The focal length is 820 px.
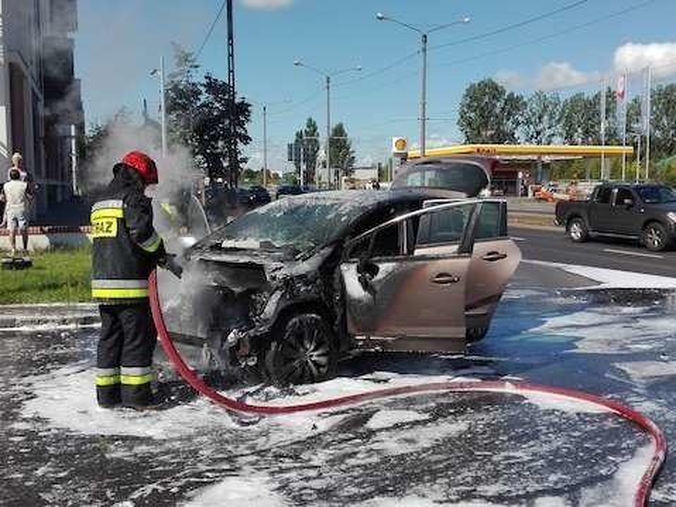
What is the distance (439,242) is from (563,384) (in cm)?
153

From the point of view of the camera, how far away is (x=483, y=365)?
7.10 m

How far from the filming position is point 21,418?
18.1 feet

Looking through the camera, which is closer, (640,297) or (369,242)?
(369,242)

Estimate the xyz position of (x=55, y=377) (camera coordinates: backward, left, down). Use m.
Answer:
(-6.64, 2.27, 1.00)

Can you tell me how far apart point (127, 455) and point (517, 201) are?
62.6m

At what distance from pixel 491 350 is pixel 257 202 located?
33986 mm

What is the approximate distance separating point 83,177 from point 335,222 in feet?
53.6

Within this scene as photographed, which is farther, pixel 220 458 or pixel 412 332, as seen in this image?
pixel 412 332

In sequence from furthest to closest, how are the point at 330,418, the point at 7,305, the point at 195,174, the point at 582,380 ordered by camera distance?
the point at 195,174 → the point at 7,305 → the point at 582,380 → the point at 330,418

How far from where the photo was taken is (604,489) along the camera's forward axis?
422cm

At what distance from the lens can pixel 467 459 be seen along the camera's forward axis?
15.3ft

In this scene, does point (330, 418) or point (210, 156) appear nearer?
point (330, 418)

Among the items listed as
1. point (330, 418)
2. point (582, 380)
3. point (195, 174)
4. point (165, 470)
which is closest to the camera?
point (165, 470)

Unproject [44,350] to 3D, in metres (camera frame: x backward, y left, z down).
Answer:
(-7.75, 2.75, 0.91)

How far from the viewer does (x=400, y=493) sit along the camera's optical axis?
4.15 meters

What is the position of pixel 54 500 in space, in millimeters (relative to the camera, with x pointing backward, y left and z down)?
(-4093, 1405, 1224)

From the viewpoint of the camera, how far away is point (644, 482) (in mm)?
4202

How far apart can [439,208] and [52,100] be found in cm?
2651

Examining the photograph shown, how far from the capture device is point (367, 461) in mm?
4646

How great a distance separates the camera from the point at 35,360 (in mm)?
7318

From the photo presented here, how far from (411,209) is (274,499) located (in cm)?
345

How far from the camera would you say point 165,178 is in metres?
15.1
